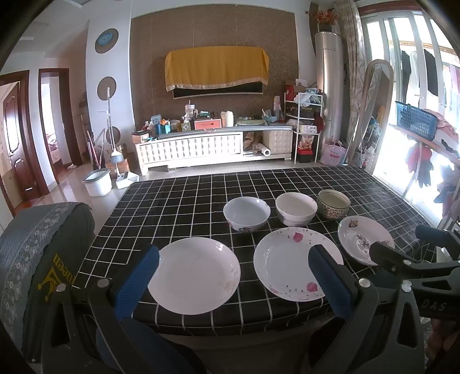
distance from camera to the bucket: 130 cm
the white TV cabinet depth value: 175 cm
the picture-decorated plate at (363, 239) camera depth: 36 cm
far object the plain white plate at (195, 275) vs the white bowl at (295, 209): The white bowl
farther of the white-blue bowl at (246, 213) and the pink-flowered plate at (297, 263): The white-blue bowl
